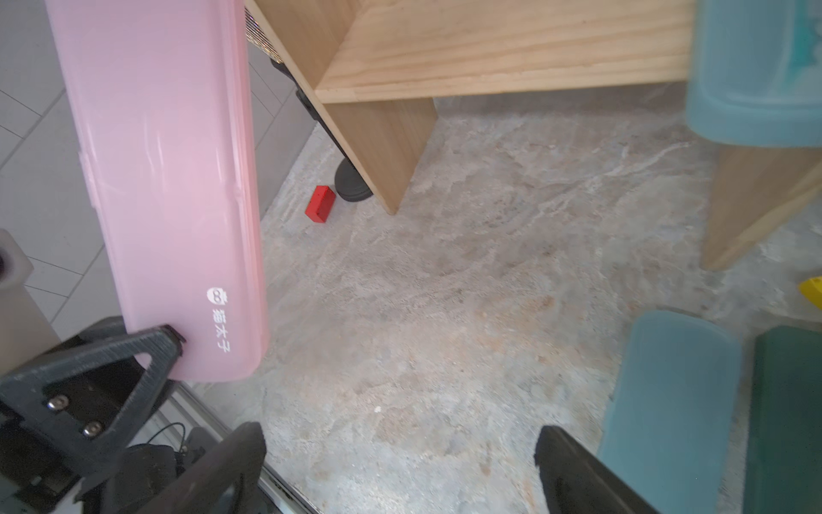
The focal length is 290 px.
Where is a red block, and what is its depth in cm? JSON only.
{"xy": [318, 209], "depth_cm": 52.2}
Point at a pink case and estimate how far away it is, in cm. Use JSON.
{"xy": [152, 58], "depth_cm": 13.5}
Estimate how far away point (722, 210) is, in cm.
27.6
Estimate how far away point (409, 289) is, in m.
0.42
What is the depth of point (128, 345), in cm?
16.2
